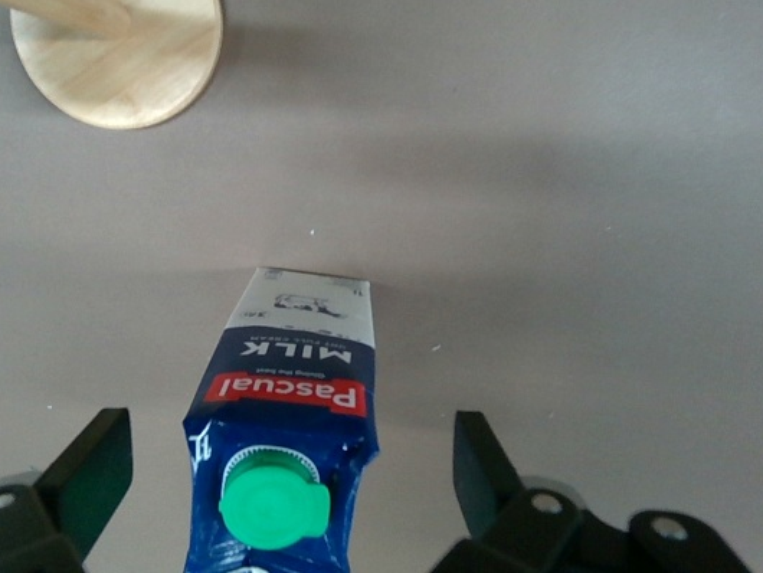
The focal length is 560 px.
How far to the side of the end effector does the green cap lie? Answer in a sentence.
The side-to-side move that centers the gripper on the green cap is 0.7 cm left.

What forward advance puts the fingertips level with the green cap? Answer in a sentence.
For the fingertips to be even with the green cap, the arm must advance 1.2 cm.

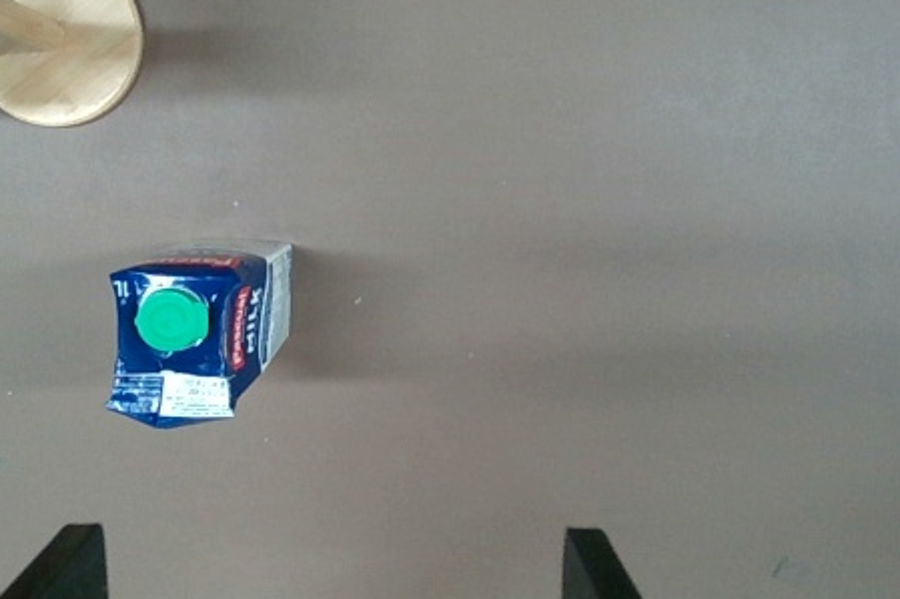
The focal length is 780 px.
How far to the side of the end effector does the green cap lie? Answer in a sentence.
The side-to-side move that centers the gripper on the green cap is 9.6 cm left.

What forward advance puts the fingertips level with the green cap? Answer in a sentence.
For the fingertips to be even with the green cap, the arm must advance 22.2 cm.

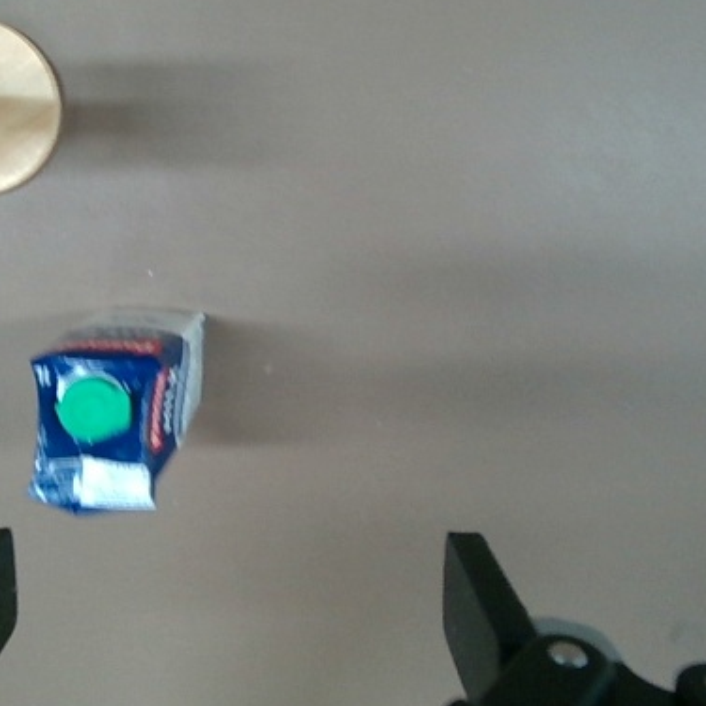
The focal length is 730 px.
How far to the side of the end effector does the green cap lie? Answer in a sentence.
The side-to-side move that centers the gripper on the green cap is 7.9 cm left.

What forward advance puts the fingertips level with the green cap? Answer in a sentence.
For the fingertips to be even with the green cap, the arm must advance 19.5 cm.

